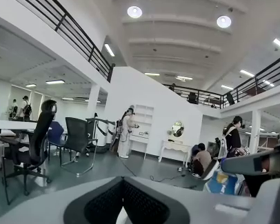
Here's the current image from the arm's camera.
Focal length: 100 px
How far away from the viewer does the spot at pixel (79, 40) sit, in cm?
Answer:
Roughly 262.7 centimetres from the viewpoint.
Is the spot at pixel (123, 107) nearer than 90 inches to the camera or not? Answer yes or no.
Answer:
No
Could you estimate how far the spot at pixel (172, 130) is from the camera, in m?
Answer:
Roughly 3.966 metres.
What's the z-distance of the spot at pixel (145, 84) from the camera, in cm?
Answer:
Its depth is about 446.6 centimetres.
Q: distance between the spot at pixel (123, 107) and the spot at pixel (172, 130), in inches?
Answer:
86.5 inches or so.
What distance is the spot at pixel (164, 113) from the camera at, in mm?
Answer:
The spot at pixel (164, 113) sits about 4127 millimetres away.
